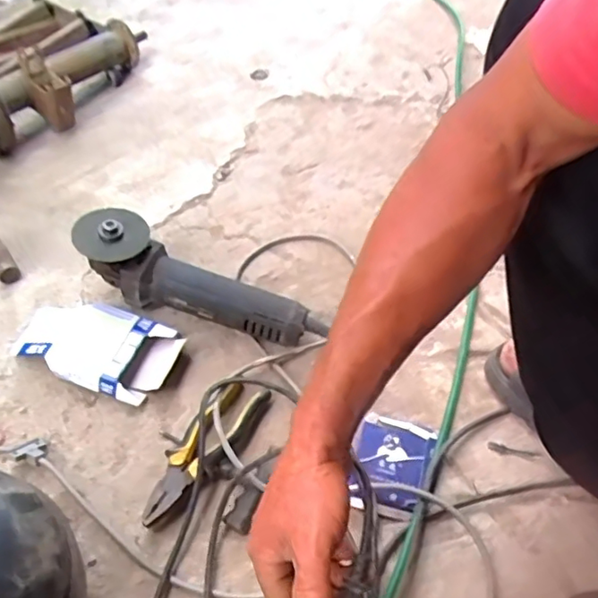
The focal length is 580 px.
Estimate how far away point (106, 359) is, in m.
0.688
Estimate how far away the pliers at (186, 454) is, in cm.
62.3
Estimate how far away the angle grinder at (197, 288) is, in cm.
70.2
